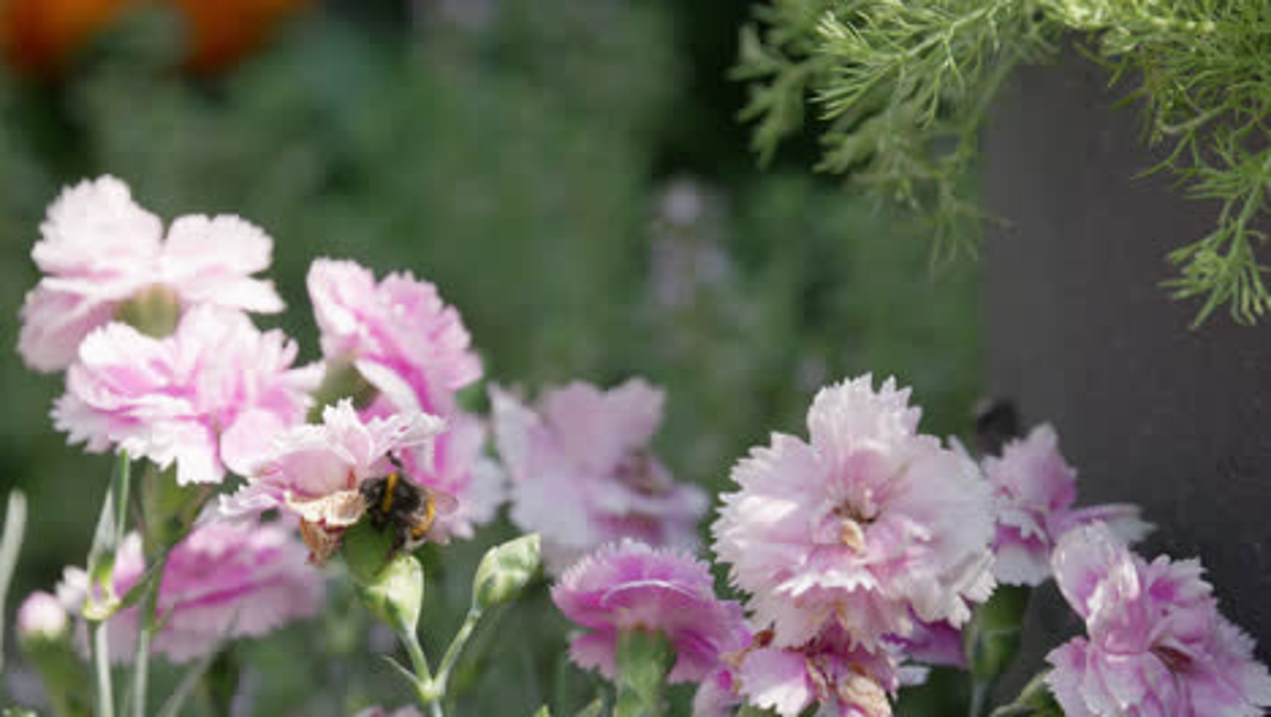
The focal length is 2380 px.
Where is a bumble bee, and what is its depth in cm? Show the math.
Pixel: (403, 506)
Opposite edges: (362, 482), (433, 522)
Apparent span = √((433 − 362)² + (522 − 482)²) = 81 px
True span ≈ 1.3 cm
Depth = focal length × true span / apparent span = 2380 × 1.3 / 81 = 38.2 cm
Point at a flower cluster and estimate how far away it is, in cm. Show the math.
Pixel: (248, 400)
Opposite edges: (36, 253), (465, 536)
Apparent span = √((465 − 36)² + (536 − 253)²) = 514 px
True span ≈ 8.6 cm
Depth = focal length × true span / apparent span = 2380 × 8.6 / 514 = 39.8 cm
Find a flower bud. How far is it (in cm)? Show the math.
Pixel: (384, 577)
Opposite edges: (354, 528), (414, 631)
Apparent span = √((414 − 354)² + (631 − 528)²) = 119 px
True span ≈ 1.8 cm
Depth = focal length × true span / apparent span = 2380 × 1.8 / 119 = 36.0 cm
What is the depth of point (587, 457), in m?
0.460
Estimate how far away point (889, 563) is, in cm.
34.4
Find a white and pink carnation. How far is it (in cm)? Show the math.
Pixel: (411, 376)
Opposite edges: (346, 262), (492, 517)
Apparent span = √((492 − 346)² + (517 − 262)²) = 294 px
True span ≈ 5.0 cm
Depth = focal length × true span / apparent span = 2380 × 5.0 / 294 = 40.5 cm
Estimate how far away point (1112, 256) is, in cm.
42.0
